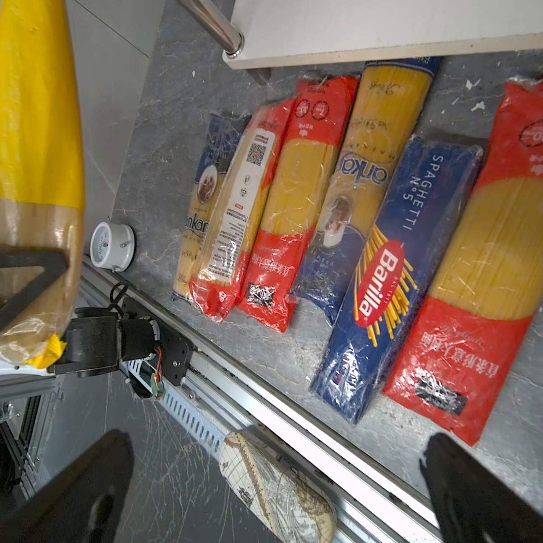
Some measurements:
1. In which direction, rightward or leftward from the camera, would a sideways sweep of the red-ended pack @ (325,100) bring it into contact with the blue Barilla pack @ (436,172)?
rightward
2. Which way should the camera pan to bring the blue Barilla pack @ (436,172) to the middle of the frame: right or left?
right
